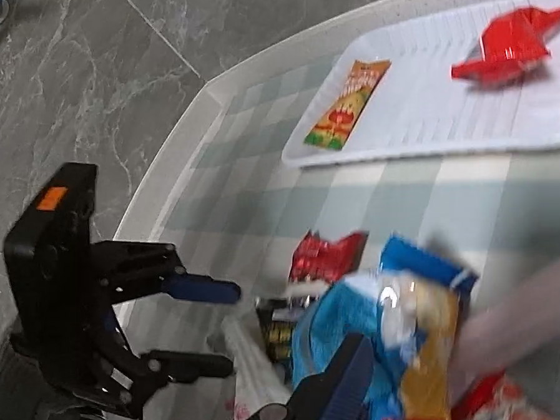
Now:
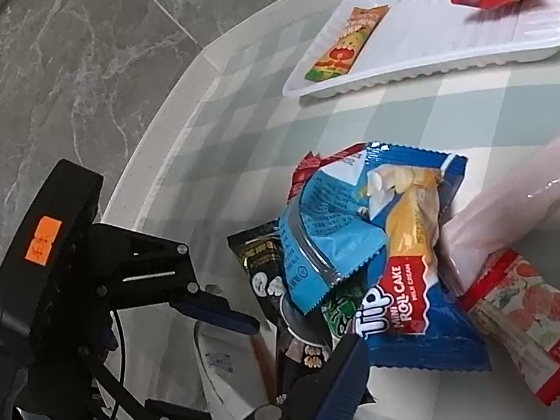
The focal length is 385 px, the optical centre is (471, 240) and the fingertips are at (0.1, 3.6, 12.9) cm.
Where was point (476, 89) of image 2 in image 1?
[475, 178]
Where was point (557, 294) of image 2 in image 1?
out of view
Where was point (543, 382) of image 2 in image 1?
out of view
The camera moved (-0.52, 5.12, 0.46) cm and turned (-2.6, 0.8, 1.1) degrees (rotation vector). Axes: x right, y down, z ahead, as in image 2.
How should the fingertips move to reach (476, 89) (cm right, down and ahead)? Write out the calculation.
Same point in image 1: (475, 178)
Lens distortion: too large to triangulate
Estimated depth ~ 25.0 cm
Right of the camera ~ 0.4 cm
Down from the camera ~ -10.4 cm
From the fingertips = (right, down, depth) - fingertips = (0.4, -10.4, 25.0) - (0.1, 3.6, 12.9) = (0.3, -14.0, 12.1) cm
Between the fingers? no
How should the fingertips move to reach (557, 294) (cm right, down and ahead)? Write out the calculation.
Same point in image 1: out of view, so can't triangulate
Estimated depth ~ 15.5 cm
Right of the camera ~ 3.6 cm
Down from the camera ~ 2.3 cm
From the fingertips = (right, down, depth) - fingertips = (3.6, 2.3, 15.5) - (0.1, 3.6, 12.9) = (3.5, -1.3, 2.6) cm
Between the fingers? no
